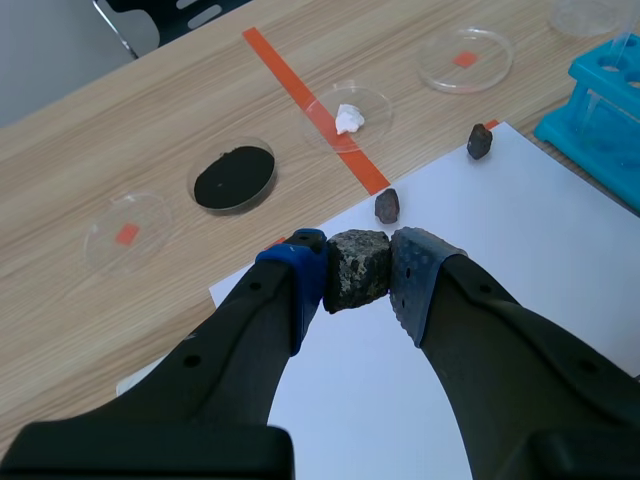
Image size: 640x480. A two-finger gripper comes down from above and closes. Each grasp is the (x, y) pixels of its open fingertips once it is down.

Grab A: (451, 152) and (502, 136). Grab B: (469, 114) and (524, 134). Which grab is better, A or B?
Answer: A

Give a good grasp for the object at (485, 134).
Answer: [[454, 145], [503, 149]]

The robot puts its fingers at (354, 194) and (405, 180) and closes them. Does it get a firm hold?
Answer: No

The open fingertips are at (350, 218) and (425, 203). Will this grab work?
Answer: Yes

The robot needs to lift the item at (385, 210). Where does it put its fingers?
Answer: [[362, 212], [412, 208]]

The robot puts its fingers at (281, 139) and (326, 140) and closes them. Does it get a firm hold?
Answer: No

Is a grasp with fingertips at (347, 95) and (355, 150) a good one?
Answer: Yes

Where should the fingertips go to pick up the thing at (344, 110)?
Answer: [[328, 123], [374, 122]]

